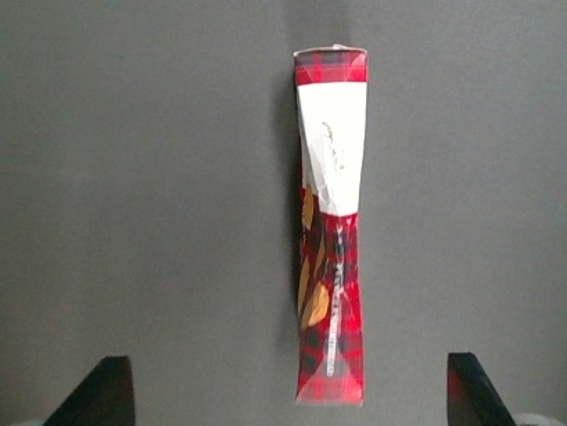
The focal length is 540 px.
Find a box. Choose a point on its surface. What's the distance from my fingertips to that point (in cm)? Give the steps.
Where the fingertips would meet: at (285, 360), depth: about 16.3 cm
Box: at (332, 231), depth: about 30.4 cm
Ahead = object depth - fingertip depth = 30.4 - 16.3 = 14.1 cm
Right of the fingertips: about 1.6 cm
Down from the fingertips: about -2.8 cm
Distance = sqrt(ahead^2 + right^2 + down^2) = sqrt(14.1^2 + 1.6^2 + (-2.8)^2) = 14.5 cm
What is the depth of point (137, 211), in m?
0.411
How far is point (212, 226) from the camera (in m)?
0.412
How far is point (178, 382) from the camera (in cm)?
43.3
